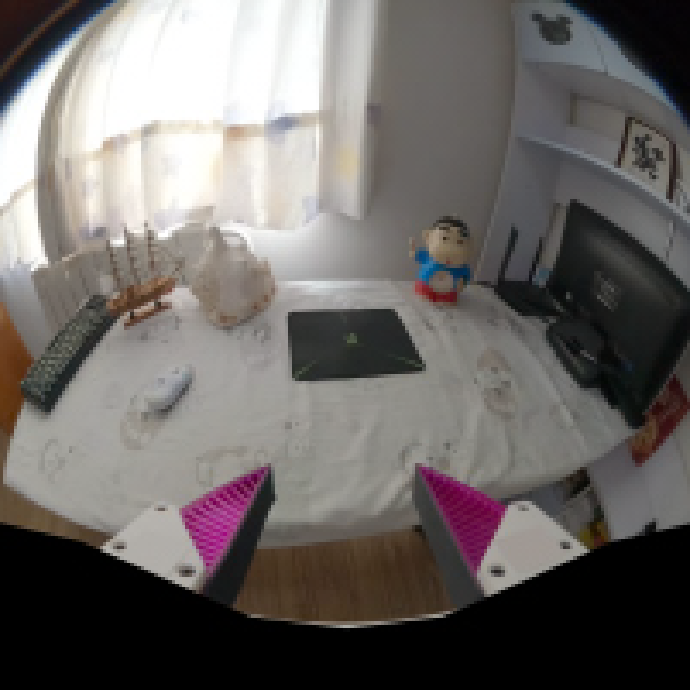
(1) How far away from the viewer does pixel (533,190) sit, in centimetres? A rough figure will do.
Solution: about 83 centimetres
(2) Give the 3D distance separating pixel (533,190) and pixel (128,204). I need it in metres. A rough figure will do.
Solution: about 1.37 metres
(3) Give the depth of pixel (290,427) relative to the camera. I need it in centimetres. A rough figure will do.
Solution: about 44 centimetres
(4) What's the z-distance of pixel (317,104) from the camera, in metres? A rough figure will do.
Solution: about 0.59 metres
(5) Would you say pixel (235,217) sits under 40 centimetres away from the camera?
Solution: no
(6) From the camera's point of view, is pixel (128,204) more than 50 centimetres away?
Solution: yes
